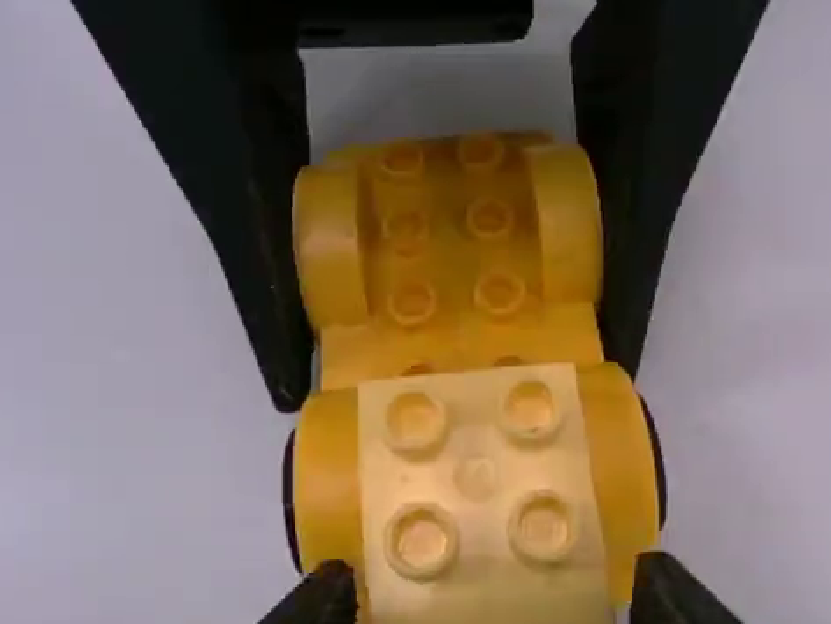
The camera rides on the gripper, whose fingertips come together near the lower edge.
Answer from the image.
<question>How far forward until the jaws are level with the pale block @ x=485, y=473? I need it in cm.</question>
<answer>1.1</answer>
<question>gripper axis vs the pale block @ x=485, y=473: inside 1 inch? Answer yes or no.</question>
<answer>Yes</answer>
